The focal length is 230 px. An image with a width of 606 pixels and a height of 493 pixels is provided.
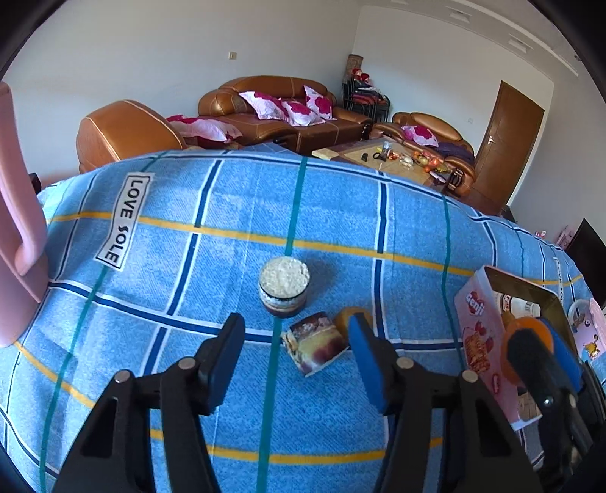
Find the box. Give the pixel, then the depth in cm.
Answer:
[477,322], 14.6 cm

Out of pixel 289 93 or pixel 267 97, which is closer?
pixel 267 97

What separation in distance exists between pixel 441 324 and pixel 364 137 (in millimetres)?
3216

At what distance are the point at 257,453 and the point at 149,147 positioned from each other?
2.949 feet

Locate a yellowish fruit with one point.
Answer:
(347, 317)

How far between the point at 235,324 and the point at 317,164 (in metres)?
0.166

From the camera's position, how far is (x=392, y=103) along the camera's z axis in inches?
119.37

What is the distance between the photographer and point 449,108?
251.6 centimetres

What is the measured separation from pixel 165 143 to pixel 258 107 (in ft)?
4.469

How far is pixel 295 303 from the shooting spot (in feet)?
0.495

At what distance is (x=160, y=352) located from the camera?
12.5 cm

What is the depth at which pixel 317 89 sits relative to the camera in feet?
8.125

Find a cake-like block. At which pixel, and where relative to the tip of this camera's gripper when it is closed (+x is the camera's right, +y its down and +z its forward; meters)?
[316, 347], offset (0.011, 0.013, -0.011)

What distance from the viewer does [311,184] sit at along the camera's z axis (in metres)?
0.196

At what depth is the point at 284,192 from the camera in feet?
0.632

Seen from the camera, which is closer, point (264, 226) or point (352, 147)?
point (264, 226)

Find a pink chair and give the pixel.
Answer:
[15,228]

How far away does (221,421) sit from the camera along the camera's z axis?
4.15 inches

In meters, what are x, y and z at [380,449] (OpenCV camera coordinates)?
(0.052, 0.116, 0.099)

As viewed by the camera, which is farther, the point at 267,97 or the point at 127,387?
the point at 267,97

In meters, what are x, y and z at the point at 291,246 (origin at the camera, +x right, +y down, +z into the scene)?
(-0.004, -0.010, 0.185)
